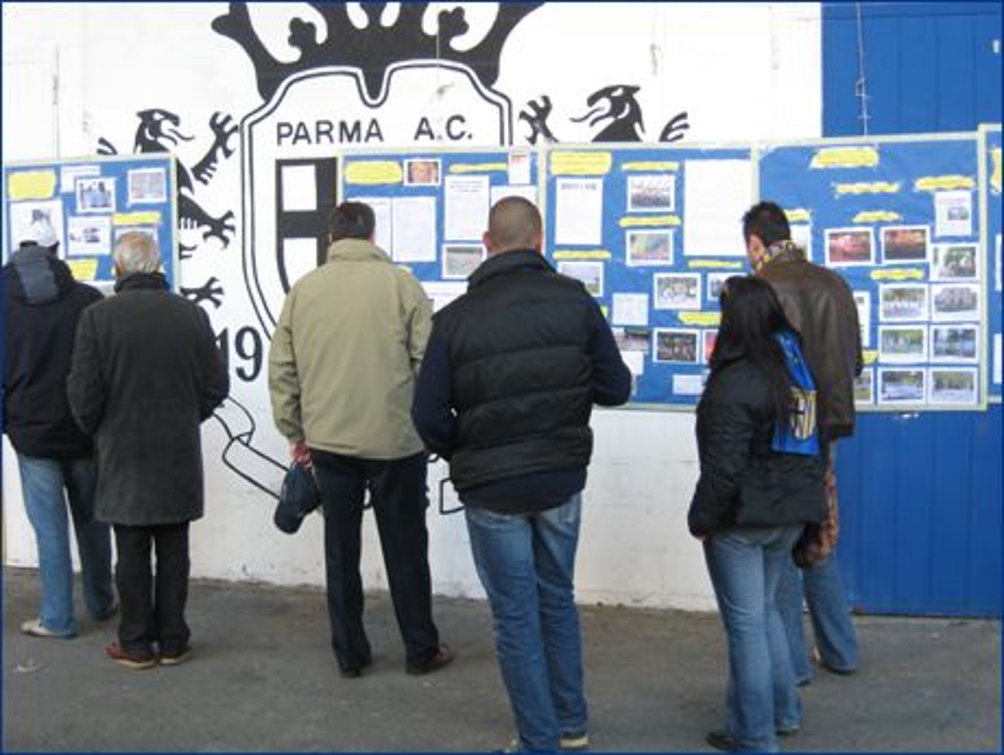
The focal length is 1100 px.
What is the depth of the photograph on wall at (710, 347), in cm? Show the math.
Opposite edges: (708, 330), (707, 365)
Actual size ≈ 17.2 cm
Size in the image = √((708 − 707)² + (365 − 330)²) = 35 px
Distance = focal length × actual size / size in the image = 1100 × 17.2 / 35 = 540.6 cm
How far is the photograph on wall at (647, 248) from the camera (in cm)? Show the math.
Opposite edges: (625, 248), (673, 248)
Actual size ≈ 23.4 cm
Size in the image = 673 − 625 = 48 px
Distance = focal length × actual size / size in the image = 1100 × 23.4 / 48 = 536.2 cm
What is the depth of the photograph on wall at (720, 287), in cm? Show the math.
Opposite edges: (706, 275), (739, 275)
Actual size ≈ 15.7 cm
Size in the image = 739 − 706 = 33 px
Distance = focal length × actual size / size in the image = 1100 × 15.7 / 33 = 523.3 cm
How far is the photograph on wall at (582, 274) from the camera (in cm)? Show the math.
Opposite edges: (558, 269), (603, 269)
Actual size ≈ 22.5 cm
Size in the image = 603 − 558 = 45 px
Distance = focal length × actual size / size in the image = 1100 × 22.5 / 45 = 550.0 cm
